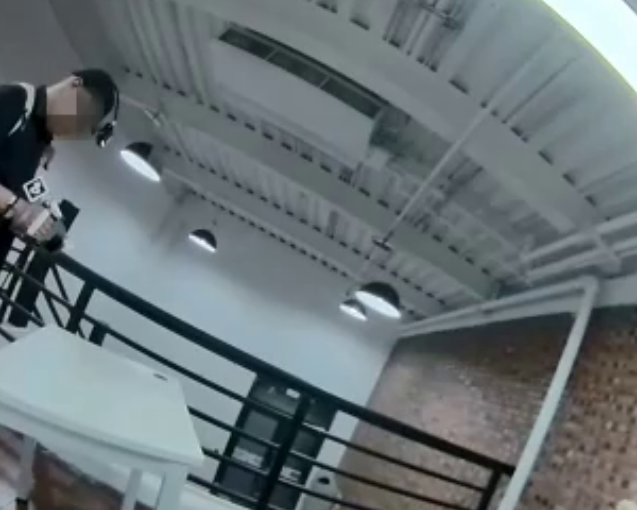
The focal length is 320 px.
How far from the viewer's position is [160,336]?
4.899 metres

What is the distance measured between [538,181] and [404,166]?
99.0 centimetres

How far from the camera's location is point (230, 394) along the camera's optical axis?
159.9 centimetres

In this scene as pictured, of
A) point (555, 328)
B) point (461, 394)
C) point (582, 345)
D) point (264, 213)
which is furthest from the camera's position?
point (264, 213)

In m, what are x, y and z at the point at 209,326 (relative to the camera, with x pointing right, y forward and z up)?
(-1.704, 5.075, -1.006)

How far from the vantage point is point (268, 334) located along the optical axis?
199.13 inches

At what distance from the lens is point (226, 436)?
15.390 ft

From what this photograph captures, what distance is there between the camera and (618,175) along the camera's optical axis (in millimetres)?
1474

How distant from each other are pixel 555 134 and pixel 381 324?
13.090 feet

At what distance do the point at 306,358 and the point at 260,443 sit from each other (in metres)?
3.488

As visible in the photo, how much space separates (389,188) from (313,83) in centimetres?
132.7

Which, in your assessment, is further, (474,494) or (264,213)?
(264,213)

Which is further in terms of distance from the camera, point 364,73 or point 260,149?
point 260,149

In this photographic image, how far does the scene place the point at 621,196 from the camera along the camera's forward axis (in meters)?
1.548

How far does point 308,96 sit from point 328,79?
0.543 feet

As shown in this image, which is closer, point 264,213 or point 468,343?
point 468,343

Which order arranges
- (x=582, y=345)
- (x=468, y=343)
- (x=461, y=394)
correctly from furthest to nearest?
(x=468, y=343) > (x=461, y=394) > (x=582, y=345)

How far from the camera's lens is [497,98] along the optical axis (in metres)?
1.433

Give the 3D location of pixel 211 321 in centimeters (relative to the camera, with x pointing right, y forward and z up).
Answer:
(-167.0, 509.9, -94.7)

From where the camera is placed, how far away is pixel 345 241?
4803 mm

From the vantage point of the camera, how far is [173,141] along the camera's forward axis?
4.708 m

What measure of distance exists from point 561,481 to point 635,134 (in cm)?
206.8

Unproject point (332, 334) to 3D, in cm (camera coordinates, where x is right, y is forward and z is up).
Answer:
(18.2, 508.1, -123.3)
